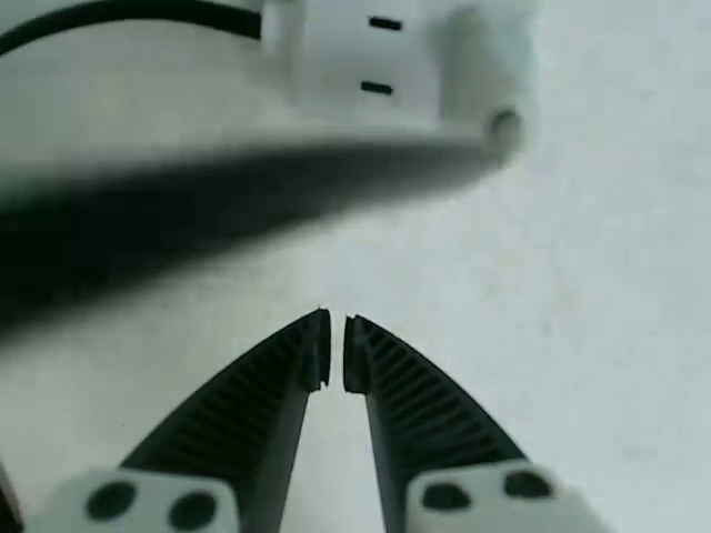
**Which lies at a shorter distance from the camera: the white socket @ [379, 57] or point [441, 364]?**
The white socket @ [379, 57].

**Determine whether point [303, 378] or point [169, 339] is closer to the camera.**
Point [303, 378].

**For this image, determine the depth of point [99, 93].**
12.9 centimeters.

**What distance is point [472, 23] from the camera at?**
11.7 centimeters.

